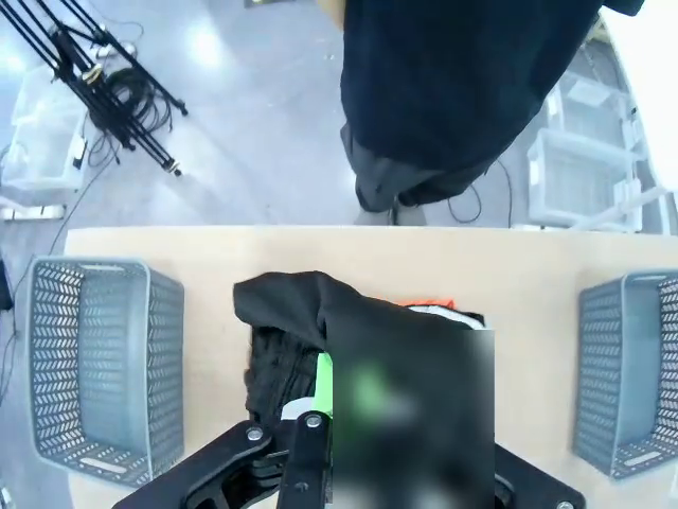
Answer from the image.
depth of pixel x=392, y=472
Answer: 3 in
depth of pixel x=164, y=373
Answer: 18 in
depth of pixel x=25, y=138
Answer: 59 in
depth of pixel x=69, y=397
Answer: 19 in
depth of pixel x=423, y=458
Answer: 3 in
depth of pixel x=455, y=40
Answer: 14 in
